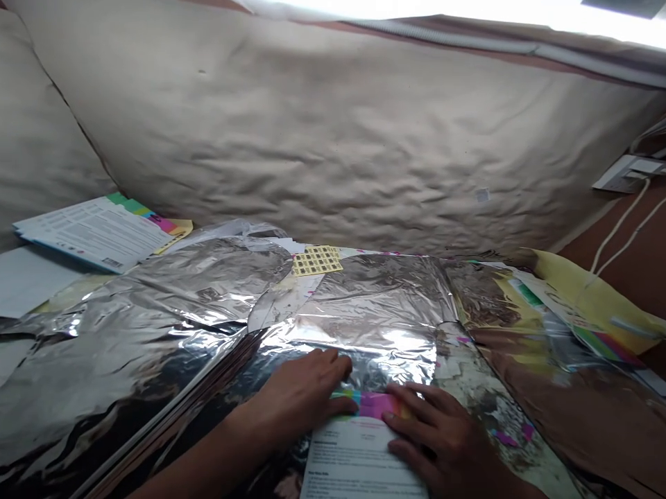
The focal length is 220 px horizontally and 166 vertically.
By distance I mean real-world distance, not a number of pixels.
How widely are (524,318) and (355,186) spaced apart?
601mm

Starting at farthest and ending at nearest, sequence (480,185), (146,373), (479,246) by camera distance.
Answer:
1. (479,246)
2. (480,185)
3. (146,373)

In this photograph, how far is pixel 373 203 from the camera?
20.85 inches

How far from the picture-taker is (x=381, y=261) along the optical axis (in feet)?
2.022

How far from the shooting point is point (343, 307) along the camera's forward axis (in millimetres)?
455

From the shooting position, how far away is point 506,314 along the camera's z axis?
0.497 meters

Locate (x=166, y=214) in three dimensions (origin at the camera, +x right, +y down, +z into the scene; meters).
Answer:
(-0.453, -0.128, 0.643)

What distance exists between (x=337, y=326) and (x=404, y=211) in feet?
1.258

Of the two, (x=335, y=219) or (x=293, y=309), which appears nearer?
(x=293, y=309)

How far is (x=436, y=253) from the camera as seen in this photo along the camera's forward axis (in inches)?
25.37

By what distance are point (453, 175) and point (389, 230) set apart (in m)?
0.226

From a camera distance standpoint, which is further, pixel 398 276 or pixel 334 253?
pixel 334 253

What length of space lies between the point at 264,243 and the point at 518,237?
0.723 m

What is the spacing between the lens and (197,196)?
56.4cm

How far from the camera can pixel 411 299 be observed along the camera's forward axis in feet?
1.608

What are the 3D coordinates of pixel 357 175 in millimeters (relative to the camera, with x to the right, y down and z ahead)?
(55, -219, 481)

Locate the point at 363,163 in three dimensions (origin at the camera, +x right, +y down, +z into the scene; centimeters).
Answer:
(6.5, -24.4, 45.8)

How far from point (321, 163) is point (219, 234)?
36.4cm

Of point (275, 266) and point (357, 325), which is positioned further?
point (275, 266)

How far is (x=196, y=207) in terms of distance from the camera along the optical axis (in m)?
0.600

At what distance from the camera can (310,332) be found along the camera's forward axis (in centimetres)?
39.9

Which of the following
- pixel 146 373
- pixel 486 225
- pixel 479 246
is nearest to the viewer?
pixel 146 373

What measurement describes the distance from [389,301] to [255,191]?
46.8cm
